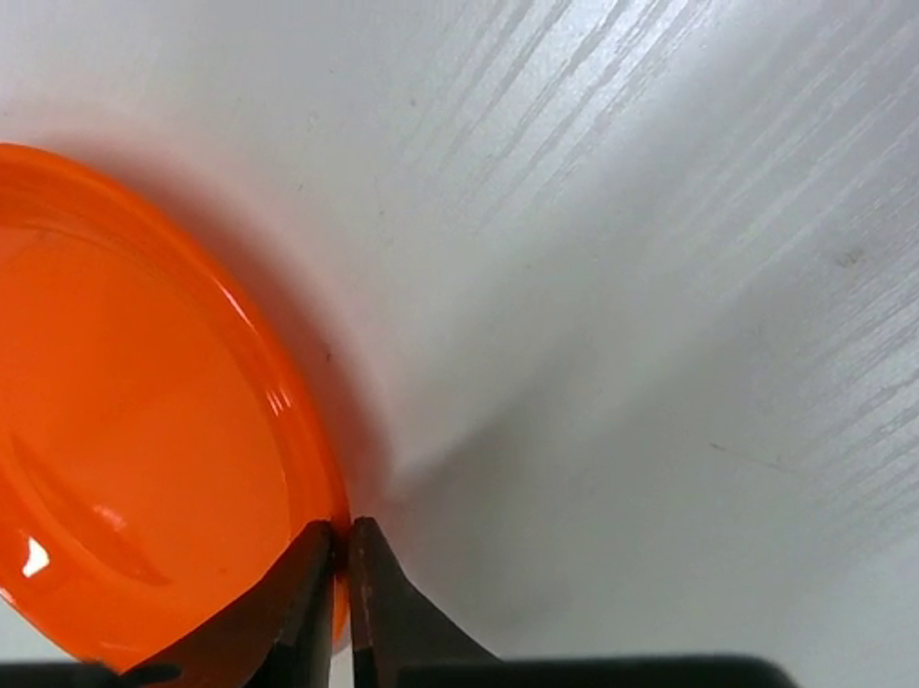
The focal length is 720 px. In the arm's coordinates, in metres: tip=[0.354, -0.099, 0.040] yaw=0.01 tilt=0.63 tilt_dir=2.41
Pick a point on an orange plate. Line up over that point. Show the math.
Orange plate: at (104, 422)
Going straight down, the gripper lands at: (374, 503)
Gap right in the picture ≈ -0.071 m
Gap up in the picture ≈ 0.010 m
Picture right, in the arm's axes = (cos(yaw), sin(yaw)) = (cos(0.01), sin(0.01)) = (1.000, 0.010)
Picture up, in the arm's axes = (-sin(yaw), cos(yaw)) = (-0.010, 1.000)
Move = gap right * picture right + gap up * picture up = -0.071 * (1.000, 0.010) + 0.010 * (-0.010, 1.000) = (-0.071, 0.009) m
Target = tip + move = (0.354, -0.099) + (-0.071, 0.009) = (0.283, -0.090) m
Length of the move = sqrt((-0.071)^2 + 0.009^2) = 0.072 m
Lined up already (within 0.02 m)? 0.072 >= 0.02, so no
